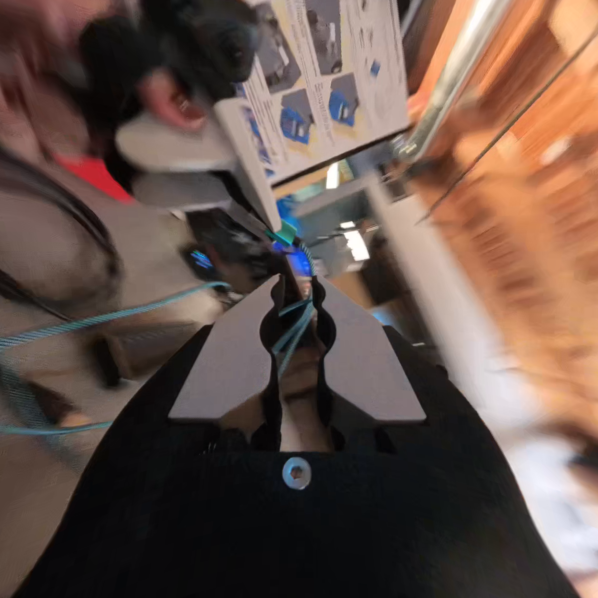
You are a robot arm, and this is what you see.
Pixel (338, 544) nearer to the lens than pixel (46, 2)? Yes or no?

Yes

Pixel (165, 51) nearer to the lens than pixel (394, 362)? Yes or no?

No

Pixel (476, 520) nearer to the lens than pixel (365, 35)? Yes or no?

Yes

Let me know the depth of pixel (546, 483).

132.5 in

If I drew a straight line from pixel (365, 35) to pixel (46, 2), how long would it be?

25.4 in

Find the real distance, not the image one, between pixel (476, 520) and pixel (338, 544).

1.0 in

